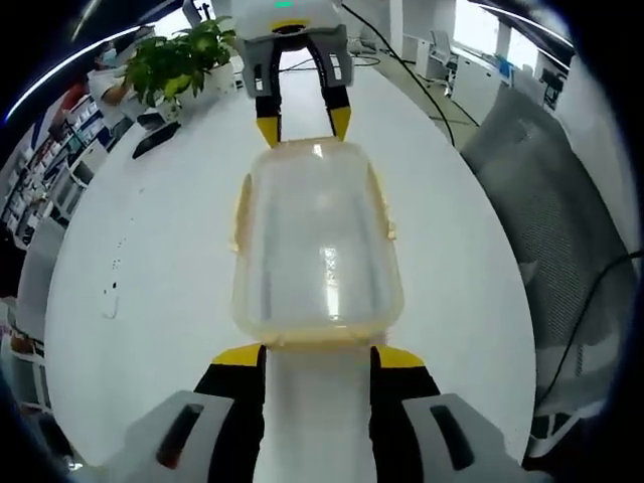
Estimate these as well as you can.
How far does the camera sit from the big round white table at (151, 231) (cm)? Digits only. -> 25.6
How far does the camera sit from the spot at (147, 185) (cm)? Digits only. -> 31.7
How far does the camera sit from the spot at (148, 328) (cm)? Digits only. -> 18.7
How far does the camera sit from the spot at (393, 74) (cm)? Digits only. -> 226.3
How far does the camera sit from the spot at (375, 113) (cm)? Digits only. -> 34.4
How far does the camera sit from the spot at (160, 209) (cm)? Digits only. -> 27.5
